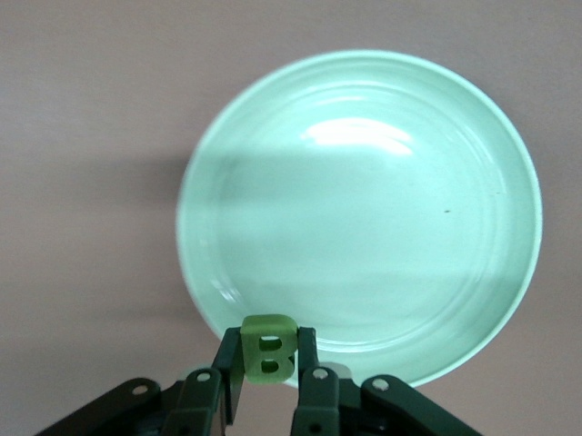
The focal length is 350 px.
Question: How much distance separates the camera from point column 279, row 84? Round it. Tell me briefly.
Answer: Maybe 18 cm.

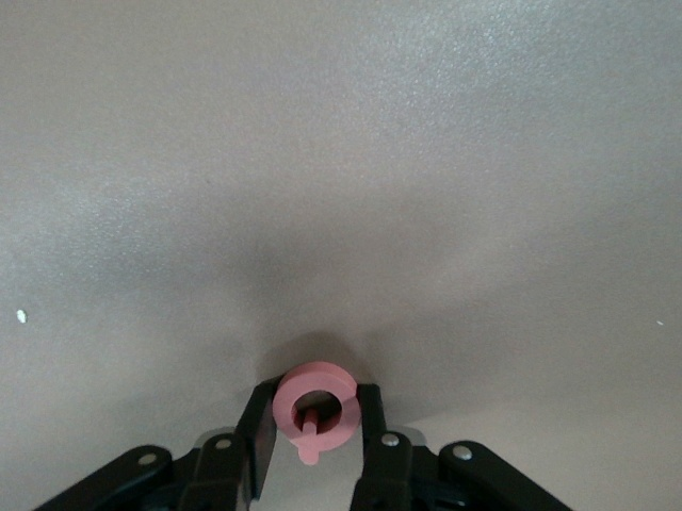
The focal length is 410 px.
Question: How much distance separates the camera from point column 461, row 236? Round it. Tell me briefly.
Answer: Maybe 14 cm.

